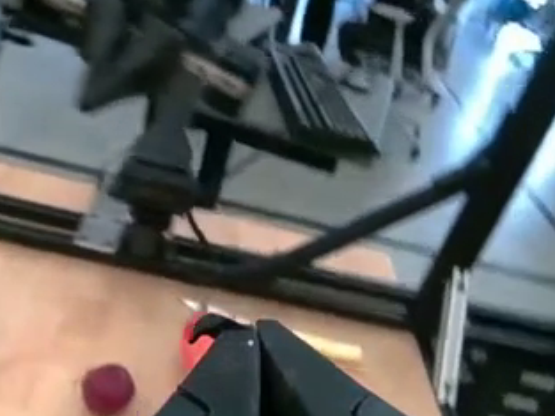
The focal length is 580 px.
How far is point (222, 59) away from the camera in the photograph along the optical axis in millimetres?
398

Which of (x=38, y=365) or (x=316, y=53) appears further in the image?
(x=316, y=53)

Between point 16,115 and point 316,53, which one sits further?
point 16,115

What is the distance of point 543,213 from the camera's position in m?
3.526

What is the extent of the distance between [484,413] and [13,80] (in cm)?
310.2

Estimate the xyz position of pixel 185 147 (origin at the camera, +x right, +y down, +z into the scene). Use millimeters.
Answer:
(-109, -70, 666)

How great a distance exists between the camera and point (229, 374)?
7.9 cm

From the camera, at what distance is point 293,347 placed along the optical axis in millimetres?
92

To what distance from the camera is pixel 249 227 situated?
841 millimetres

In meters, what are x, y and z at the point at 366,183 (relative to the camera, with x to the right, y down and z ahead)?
(0.464, -0.130, 3.215)

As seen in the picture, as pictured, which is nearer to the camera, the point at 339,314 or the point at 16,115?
the point at 339,314

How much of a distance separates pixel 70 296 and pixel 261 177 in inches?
90.72

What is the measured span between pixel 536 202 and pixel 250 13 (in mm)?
2704

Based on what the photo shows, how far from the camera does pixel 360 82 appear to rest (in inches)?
55.02

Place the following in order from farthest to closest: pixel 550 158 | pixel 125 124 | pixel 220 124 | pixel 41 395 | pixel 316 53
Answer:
pixel 550 158
pixel 125 124
pixel 316 53
pixel 220 124
pixel 41 395

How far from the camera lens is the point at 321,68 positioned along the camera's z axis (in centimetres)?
135.5

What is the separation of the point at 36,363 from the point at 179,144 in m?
0.291

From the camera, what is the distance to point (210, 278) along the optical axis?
2.310 feet

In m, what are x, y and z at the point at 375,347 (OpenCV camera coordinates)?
(0.115, 0.169, 0.705)

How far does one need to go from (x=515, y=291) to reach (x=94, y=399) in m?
2.517

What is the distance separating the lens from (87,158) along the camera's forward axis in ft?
8.572

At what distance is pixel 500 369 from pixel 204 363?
781 millimetres

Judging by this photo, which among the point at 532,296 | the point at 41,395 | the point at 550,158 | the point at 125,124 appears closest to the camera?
the point at 41,395
